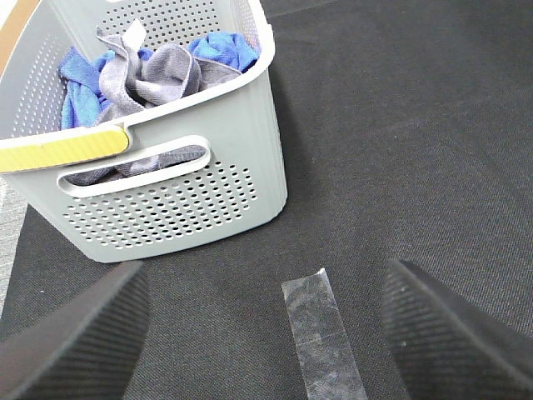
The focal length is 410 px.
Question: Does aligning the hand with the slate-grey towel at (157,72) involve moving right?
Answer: no

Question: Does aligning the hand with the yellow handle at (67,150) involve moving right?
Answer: no

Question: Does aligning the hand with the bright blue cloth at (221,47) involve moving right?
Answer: no

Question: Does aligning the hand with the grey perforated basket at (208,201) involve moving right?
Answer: no

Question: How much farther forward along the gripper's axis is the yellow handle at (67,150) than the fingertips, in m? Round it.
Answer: 0.18 m

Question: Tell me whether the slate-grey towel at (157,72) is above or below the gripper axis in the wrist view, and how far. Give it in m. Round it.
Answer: up 0.02 m

